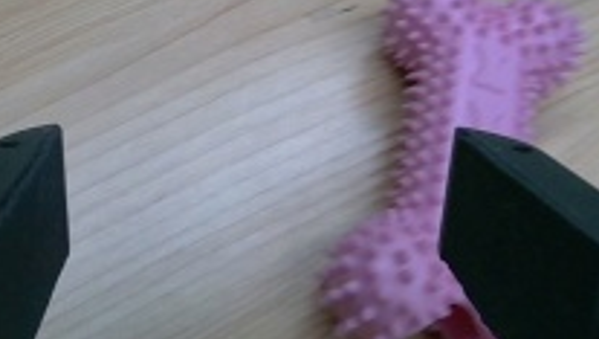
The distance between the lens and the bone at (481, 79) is 176 mm.
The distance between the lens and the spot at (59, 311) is 152 mm.
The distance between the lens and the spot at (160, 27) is 199 mm.
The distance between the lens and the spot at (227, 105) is 190 mm.
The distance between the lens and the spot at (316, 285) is 170 mm.
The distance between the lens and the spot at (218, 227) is 171 mm.
